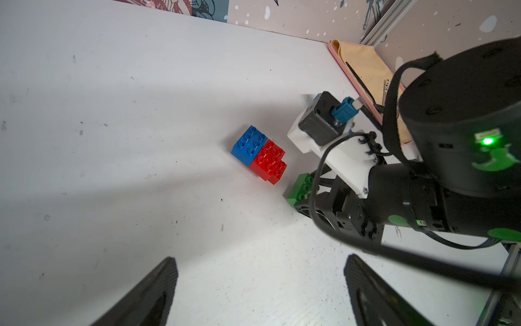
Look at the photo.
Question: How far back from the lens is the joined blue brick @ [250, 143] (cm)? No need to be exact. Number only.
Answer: 27

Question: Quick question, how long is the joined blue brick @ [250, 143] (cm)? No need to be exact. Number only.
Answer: 5

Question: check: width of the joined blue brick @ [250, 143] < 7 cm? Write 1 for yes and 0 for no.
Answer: 1

